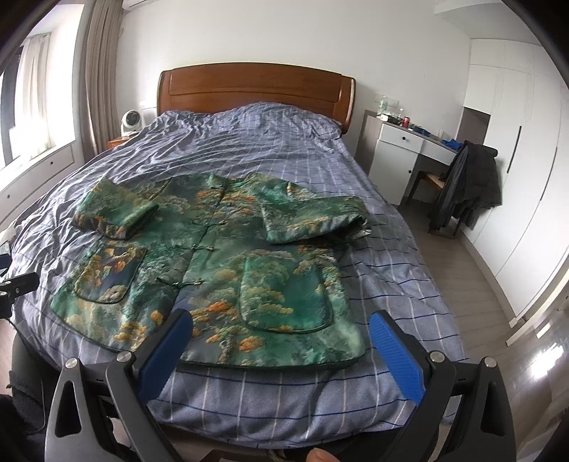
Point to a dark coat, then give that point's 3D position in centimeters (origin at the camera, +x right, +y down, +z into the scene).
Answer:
(465,188), at (146.5, -44.8, 123.6)

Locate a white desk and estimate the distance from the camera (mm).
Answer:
(405, 149), 1467 mm

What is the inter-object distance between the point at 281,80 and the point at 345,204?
165.1 cm

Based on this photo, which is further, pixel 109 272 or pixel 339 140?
pixel 339 140

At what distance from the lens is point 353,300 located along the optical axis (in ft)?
1.196

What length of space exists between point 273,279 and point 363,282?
0.180 metres

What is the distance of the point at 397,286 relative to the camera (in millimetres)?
396

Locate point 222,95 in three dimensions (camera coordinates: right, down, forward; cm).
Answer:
(-50.7, -130.5, 153.7)

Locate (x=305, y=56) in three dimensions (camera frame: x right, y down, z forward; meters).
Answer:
(0.215, -1.654, 1.388)

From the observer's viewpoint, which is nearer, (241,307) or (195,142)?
(241,307)

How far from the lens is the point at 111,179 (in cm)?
64.1

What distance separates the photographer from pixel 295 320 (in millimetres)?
291

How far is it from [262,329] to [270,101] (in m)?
1.869

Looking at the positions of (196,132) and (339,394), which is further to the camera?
(196,132)

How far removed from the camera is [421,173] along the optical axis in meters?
1.728

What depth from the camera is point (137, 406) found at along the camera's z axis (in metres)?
0.041

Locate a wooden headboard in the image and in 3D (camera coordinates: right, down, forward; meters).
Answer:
(256, 88), at (-0.204, -1.337, 1.519)

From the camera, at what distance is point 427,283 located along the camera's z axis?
0.398m

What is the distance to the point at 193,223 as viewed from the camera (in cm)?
46.4

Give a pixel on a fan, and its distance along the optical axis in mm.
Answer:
(129, 122), 1595 mm

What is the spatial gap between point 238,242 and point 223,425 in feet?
1.053
